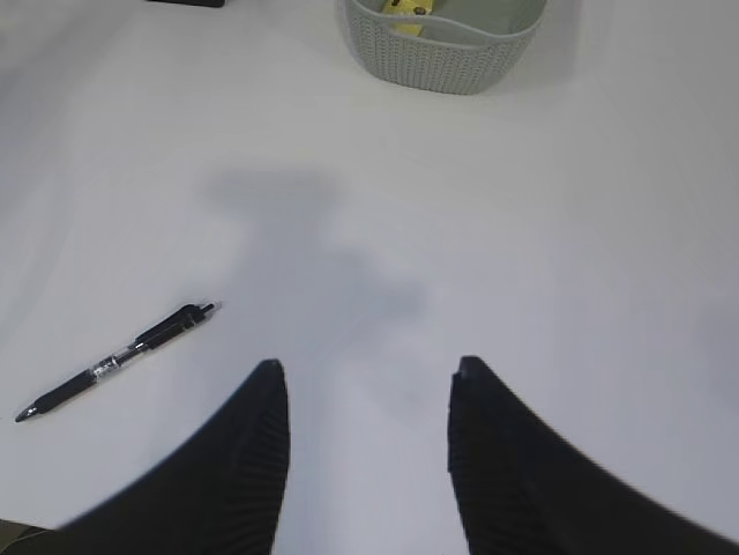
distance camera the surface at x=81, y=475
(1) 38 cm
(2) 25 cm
1
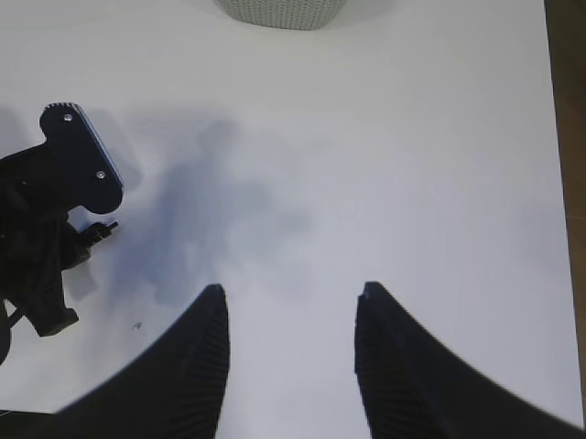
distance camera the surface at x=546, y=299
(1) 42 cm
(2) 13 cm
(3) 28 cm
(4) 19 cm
1
